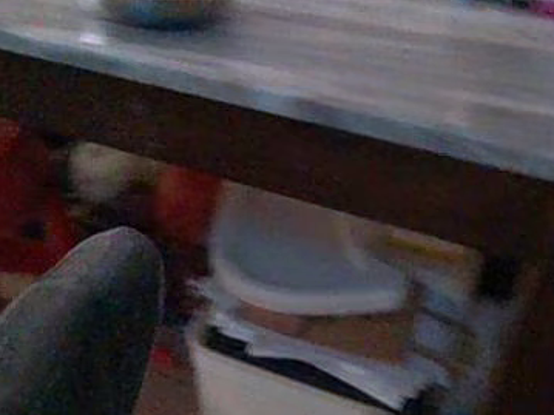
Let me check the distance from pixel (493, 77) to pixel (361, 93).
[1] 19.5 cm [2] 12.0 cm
2
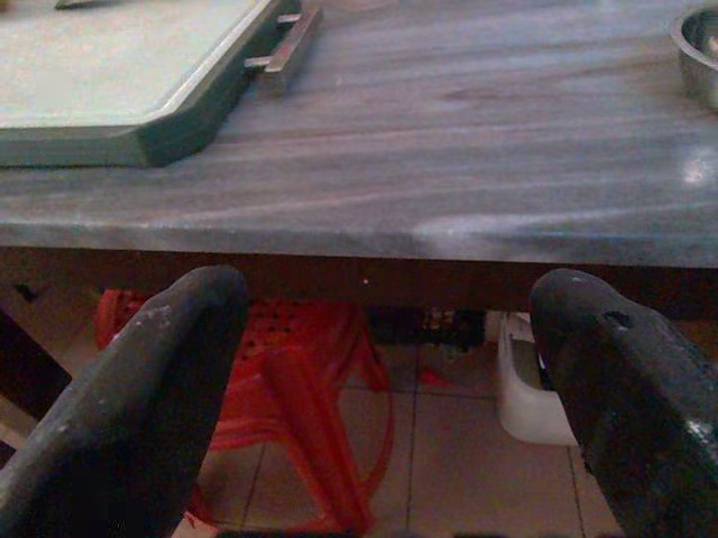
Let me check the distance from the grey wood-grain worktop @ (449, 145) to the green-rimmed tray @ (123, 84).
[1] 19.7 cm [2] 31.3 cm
1
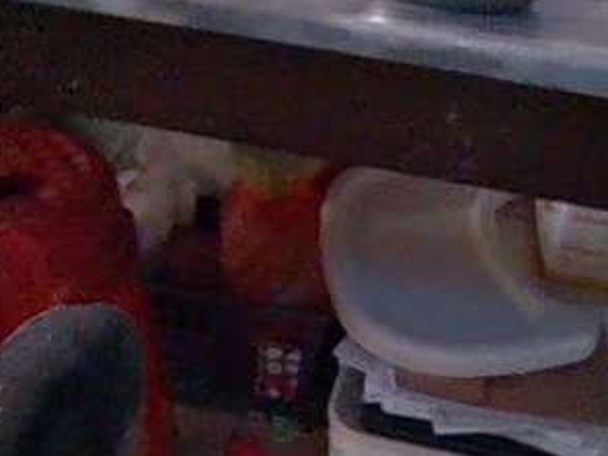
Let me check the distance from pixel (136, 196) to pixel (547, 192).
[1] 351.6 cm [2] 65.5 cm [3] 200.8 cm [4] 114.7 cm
2
